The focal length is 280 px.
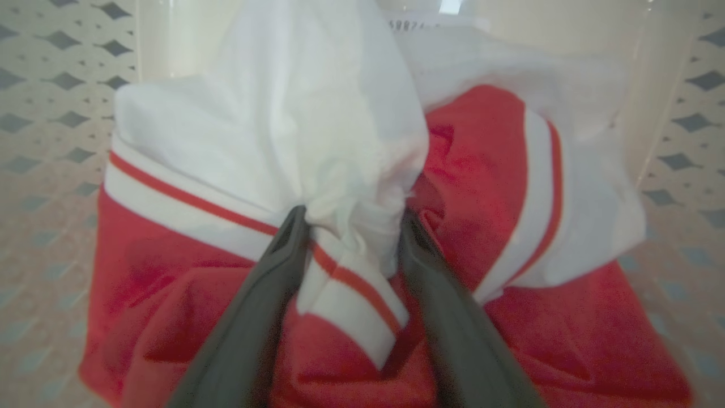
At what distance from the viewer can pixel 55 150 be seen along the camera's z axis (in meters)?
0.10

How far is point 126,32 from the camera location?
0.11 m

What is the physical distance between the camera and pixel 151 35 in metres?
0.11

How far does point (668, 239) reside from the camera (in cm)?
12.4

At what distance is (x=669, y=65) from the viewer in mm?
114

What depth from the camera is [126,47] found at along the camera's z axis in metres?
0.11

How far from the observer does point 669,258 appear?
4.95 inches

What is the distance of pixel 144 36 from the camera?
11.3 cm

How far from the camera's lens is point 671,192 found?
0.12 m
